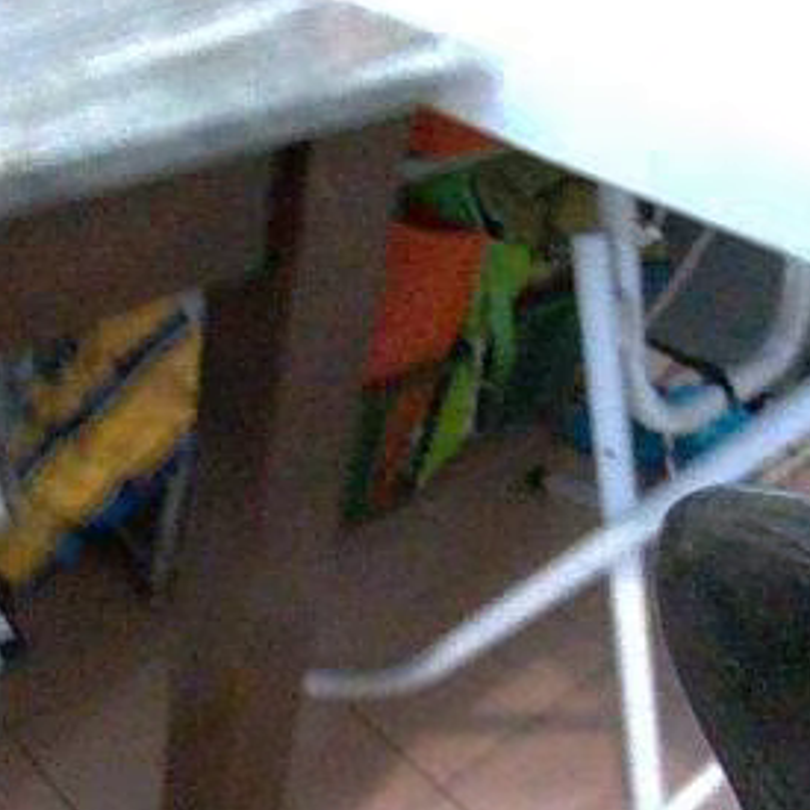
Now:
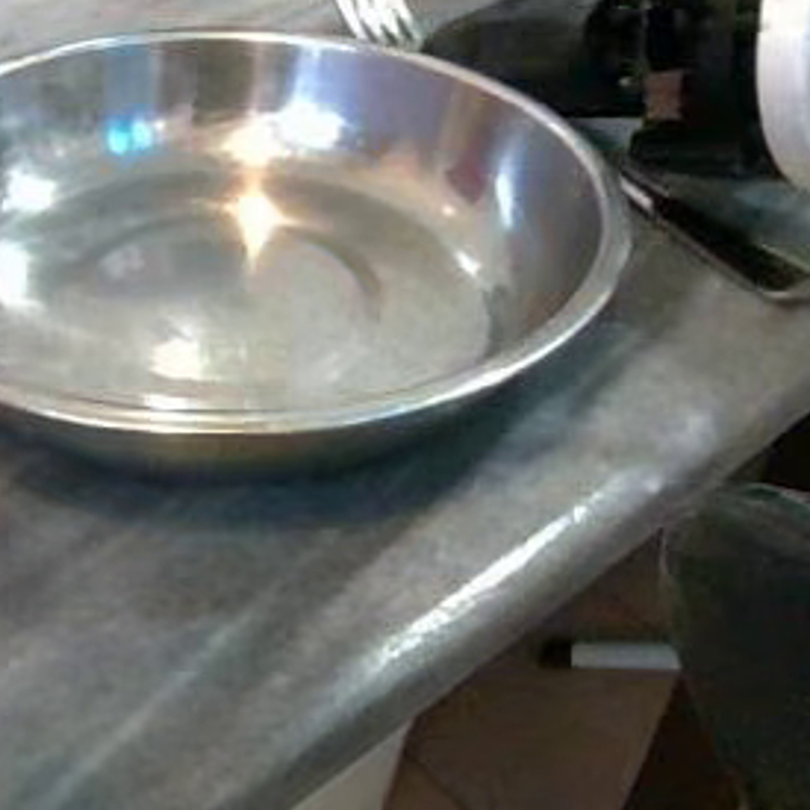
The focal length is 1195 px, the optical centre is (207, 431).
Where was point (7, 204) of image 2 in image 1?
out of view
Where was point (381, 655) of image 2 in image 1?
out of view
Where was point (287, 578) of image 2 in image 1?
out of view
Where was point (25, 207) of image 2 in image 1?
out of view
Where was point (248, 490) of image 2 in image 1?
out of view
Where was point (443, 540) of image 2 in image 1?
out of view
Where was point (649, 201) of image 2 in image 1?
out of view
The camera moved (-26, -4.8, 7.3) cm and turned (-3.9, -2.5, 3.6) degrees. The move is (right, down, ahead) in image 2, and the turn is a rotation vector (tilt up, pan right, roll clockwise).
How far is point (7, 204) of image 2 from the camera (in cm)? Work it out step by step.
Match in image 1: out of view, so can't triangulate
Estimated depth: about 26.8 cm
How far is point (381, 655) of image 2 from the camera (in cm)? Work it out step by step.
Match in image 1: out of view, so can't triangulate
Estimated depth: about 18.9 cm
